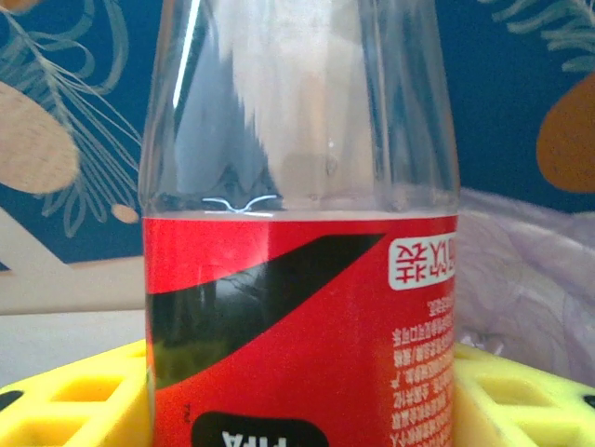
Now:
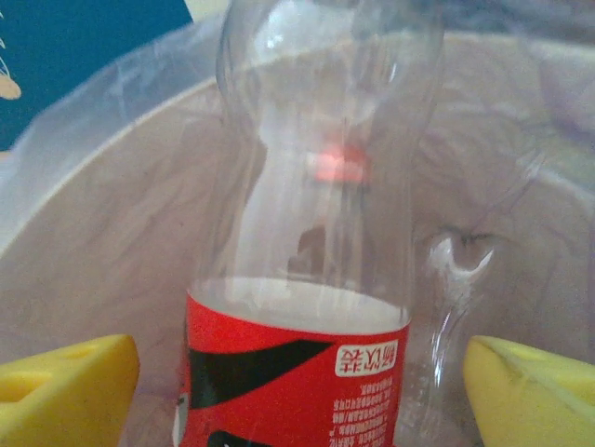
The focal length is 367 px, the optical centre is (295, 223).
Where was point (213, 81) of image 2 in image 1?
hidden
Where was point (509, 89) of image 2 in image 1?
[492, 242]
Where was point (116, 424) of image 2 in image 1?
on the gripper
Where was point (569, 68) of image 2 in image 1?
[522, 234]
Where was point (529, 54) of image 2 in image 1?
[498, 225]
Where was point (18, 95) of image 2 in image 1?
[135, 220]
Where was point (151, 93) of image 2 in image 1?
hidden
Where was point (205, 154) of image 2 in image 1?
hidden
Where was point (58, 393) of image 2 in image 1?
on the gripper
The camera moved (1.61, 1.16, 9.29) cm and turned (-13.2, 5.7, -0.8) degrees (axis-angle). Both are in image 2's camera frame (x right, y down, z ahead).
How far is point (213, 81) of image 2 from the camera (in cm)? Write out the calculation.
Match in image 1: hidden, so can't triangulate
Estimated depth ≈ 15.2 cm
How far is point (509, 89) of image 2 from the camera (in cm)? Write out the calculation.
Match in image 1: (492, 242)
Lens distortion: small
Corrected for the turn = (492, 242) rotated by (13.2, -5.7, 0.8) degrees = (450, 160)
Parallax in y = 160 - 89 = 71 px
Pixels from centre = 160 - 223 = -63 px
Depth = (focal length * move down - pixels from centre * move ahead) / parallax = (367 * 1.16 - (-63) * 9.29) / 71 = (425.72 - (-585.27)) / 71 = 1010.99 / 71 = 14.2 cm
